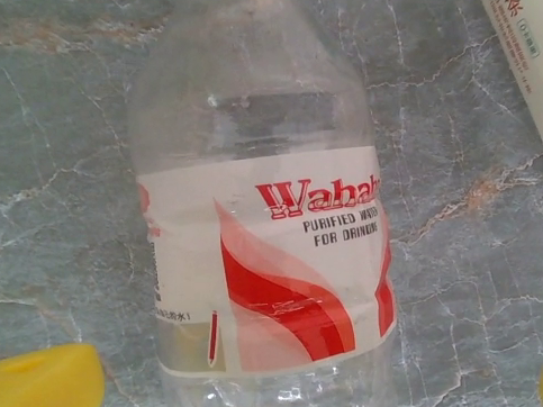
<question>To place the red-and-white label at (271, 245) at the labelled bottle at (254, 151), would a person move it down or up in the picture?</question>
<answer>up</answer>
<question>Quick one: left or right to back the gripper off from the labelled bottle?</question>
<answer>right</answer>
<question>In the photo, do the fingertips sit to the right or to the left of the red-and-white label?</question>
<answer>right</answer>
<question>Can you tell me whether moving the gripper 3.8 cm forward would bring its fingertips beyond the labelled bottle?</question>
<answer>yes</answer>
